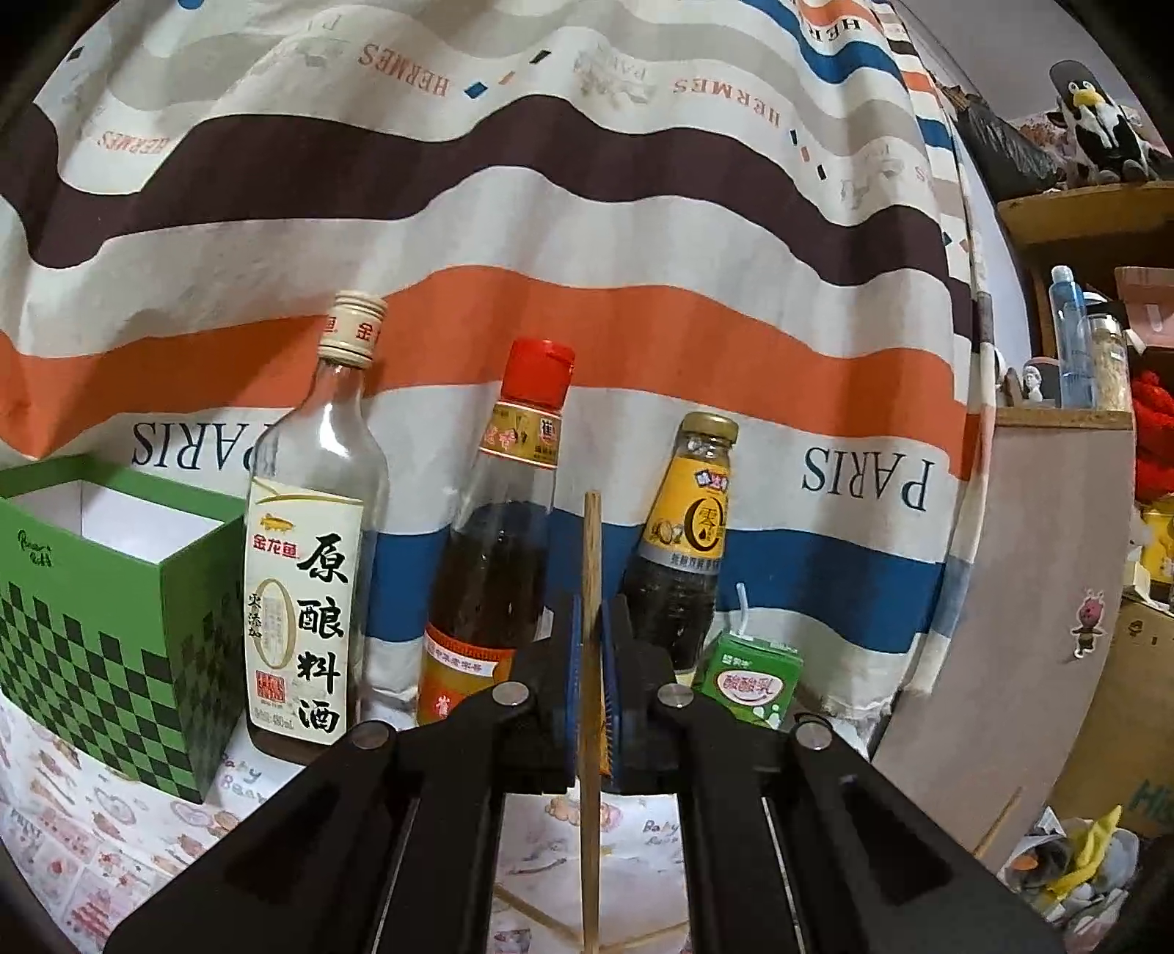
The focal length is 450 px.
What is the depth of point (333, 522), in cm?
18.0
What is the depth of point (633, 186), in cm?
24.6
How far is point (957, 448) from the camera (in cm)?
29.2
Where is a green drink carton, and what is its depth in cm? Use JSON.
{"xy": [752, 677], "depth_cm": 27.4}
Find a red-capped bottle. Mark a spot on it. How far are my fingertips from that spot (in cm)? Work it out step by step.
Where the fingertips would meet: at (583, 607), depth ≈ 13.1 cm
Red-capped bottle: at (491, 577), depth ≈ 22.0 cm
Forward = object depth - fingertip depth = 22.0 - 13.1 = 8.9 cm
Right of the fingertips ≈ -4.6 cm
Down from the fingertips ≈ 0.9 cm
Distance = √(forward² + right² + down²) = √(8.9² + (-4.6)² + 0.9²) = 10.1 cm
